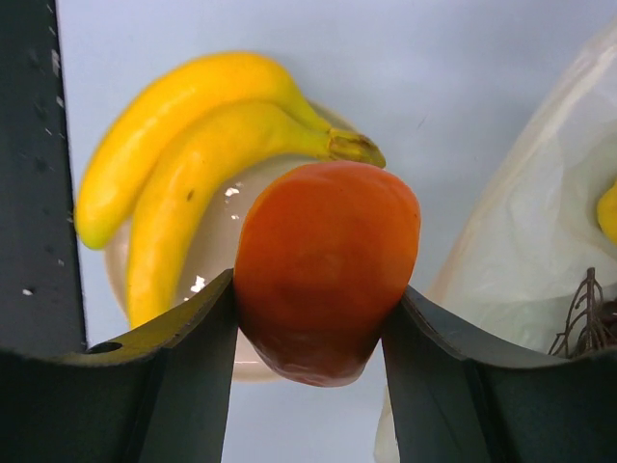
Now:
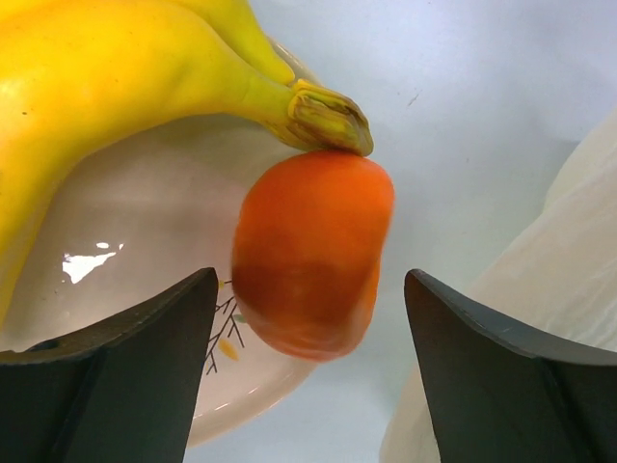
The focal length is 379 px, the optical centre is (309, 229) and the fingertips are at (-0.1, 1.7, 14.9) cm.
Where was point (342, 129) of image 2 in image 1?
[359, 153]
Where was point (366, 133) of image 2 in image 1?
[377, 153]
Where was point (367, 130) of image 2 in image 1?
[378, 151]
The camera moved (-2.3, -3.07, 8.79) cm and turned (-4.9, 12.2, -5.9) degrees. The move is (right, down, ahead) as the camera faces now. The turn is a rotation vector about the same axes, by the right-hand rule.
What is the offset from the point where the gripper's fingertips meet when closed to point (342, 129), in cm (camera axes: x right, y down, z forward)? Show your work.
Same point in image 1: (359, 153)
Lens distortion: small
With the camera's turn undone = (359, 153) rotated by (4.9, -12.2, 5.9) degrees = (288, 121)
Disparity in x = 288 - 342 = -54 px
Pixels from centre = 288 - 309 = -21 px
Depth = (focal length · move right - pixels from centre · move ahead) / disparity = (379 · (-2.3) - (-21) · 8.79) / (-54) = (-871.7 - (-184.59)) / (-54) = -687.11 / (-54) = 12.7 cm
Right of the camera = (x - centre x) · depth / focal length = (342 - 309) · 12.7 / 379 = 1.1 cm
Down from the camera = (y - centre y) · depth / focal length = (129 - 229) · 12.7 / 379 = -3.4 cm
From the fingertips = (right, down, depth) - fingertips = (1.1, -3.4, 12.7) - (-0.1, 1.7, 14.9) = (1.2, -5.1, -2.2) cm
Between the fingers? no
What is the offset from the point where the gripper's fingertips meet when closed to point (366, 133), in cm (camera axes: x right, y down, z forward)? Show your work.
Same point in image 1: (377, 153)
Lens distortion: small
With the camera's turn undone = (377, 153) rotated by (4.9, -12.2, 5.9) degrees = (305, 124)
Disparity in x = 305 - 366 = -61 px
Pixels from centre = 305 - 309 = -4 px
Depth = (focal length · move right - pixels from centre · move ahead) / disparity = (379 · (-2.3) - (-4) · 8.79) / (-61) = (-871.7 - (-35.16)) / (-61) = -836.54 / (-61) = 13.7 cm
Right of the camera = (x - centre x) · depth / focal length = (366 - 309) · 13.7 / 379 = 2.1 cm
Down from the camera = (y - centre y) · depth / focal length = (133 - 229) · 13.7 / 379 = -3.5 cm
From the fingertips = (right, down, depth) - fingertips = (2.1, -3.5, 13.7) - (-0.1, 1.7, 14.9) = (2.2, -5.2, -1.2) cm
Between the fingers? no
